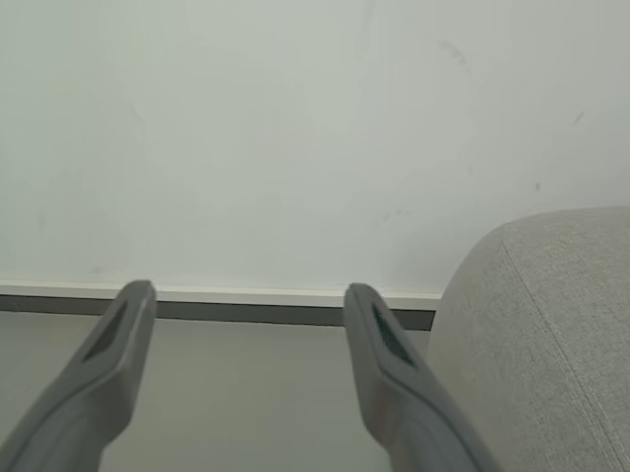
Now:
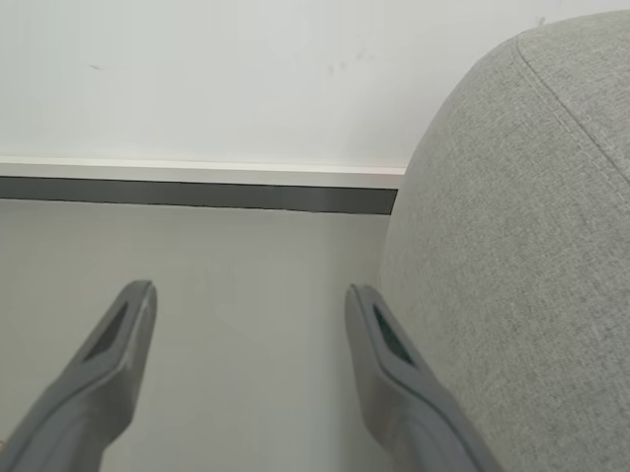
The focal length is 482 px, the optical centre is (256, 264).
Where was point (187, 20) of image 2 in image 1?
[270, 192]
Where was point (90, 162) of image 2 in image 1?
[188, 289]
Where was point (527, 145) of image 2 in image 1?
[507, 310]
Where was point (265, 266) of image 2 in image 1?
[328, 373]
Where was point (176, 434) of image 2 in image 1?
out of view
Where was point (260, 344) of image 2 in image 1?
[328, 439]
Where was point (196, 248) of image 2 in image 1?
[272, 358]
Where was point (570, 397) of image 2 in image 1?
[527, 457]
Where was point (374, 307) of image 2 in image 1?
on the gripper
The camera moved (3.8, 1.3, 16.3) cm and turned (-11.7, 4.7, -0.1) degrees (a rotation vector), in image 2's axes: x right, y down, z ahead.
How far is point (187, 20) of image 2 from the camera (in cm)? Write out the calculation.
Match in image 1: (270, 192)
Lens distortion: small
Corrected for the turn = (270, 192) rotated by (11.7, -4.7, 0.1) degrees = (230, 87)
Parallax in y = 87 − 20 = 67 px
Pixels from centre = 87 − 264 = -177 px
Depth = (focal length × move down − pixels from centre × move ahead) ÷ parallax = (482 × 1.3 − (-177) × 16.3) ÷ 67 = (626.6 − (-2885.1)) ÷ 67 = 3511.7 ÷ 67 = 52.4 cm
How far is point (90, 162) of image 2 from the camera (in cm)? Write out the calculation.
Match in image 1: (188, 289)
Lens distortion: small
Corrected for the turn = (188, 289) rotated by (11.7, -4.7, 0.1) degrees = (146, 189)
Parallax in x = 146 − 90 = 56 px
Pixels from centre = 146 − 256 = -110 px
Depth = (focal length × move right − pixels from centre × move ahead) ÷ parallax = (482 × 3.8 − (-110) × 16.3) ÷ 56 = (1831.6 − (-1793)) ÷ 56 = 3624.6 ÷ 56 = 64.7 cm
